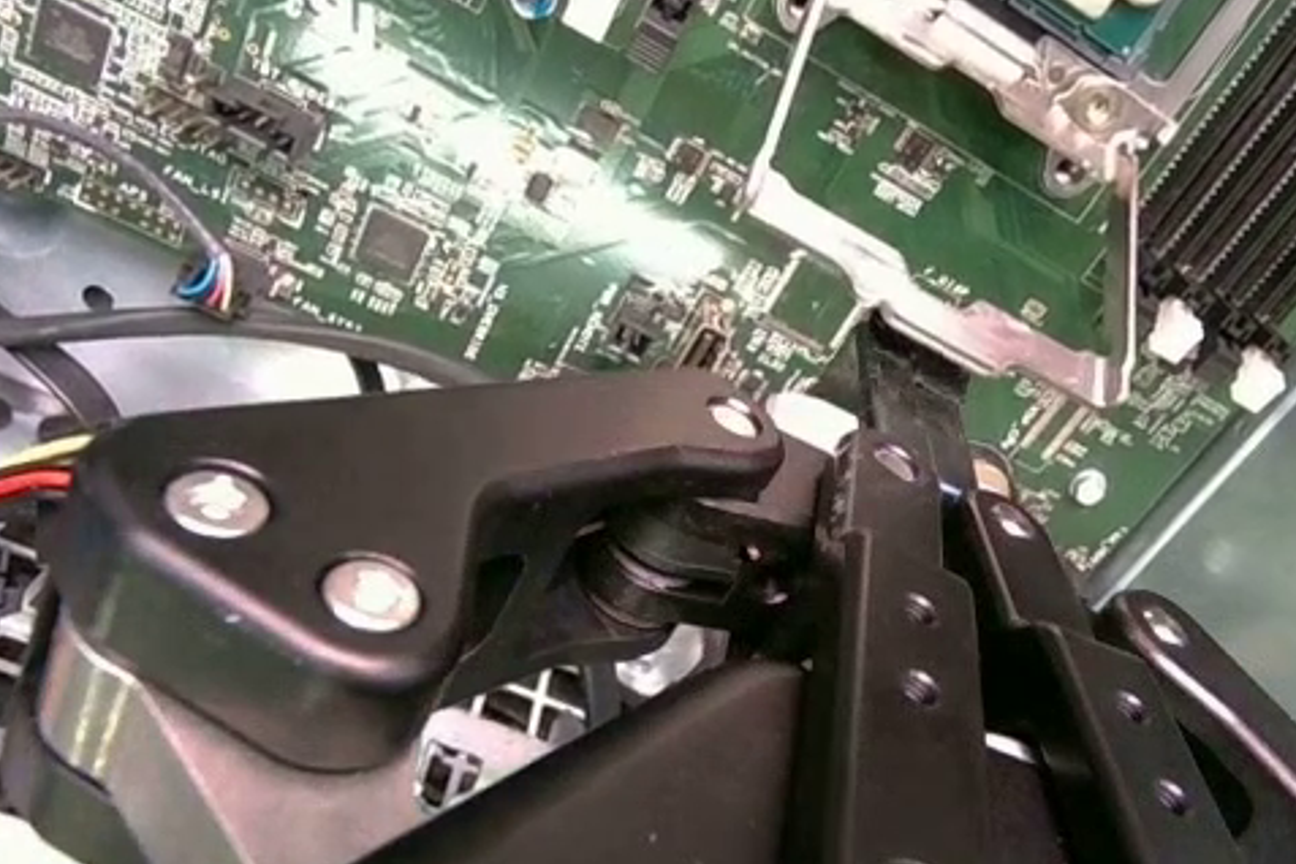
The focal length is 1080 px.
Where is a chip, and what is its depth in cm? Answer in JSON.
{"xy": [66, 39], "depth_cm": 17.6}
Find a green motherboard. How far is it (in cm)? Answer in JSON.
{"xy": [495, 188], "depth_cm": 19.3}
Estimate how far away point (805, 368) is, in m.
0.214
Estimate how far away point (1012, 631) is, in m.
0.107
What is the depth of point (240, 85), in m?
0.182
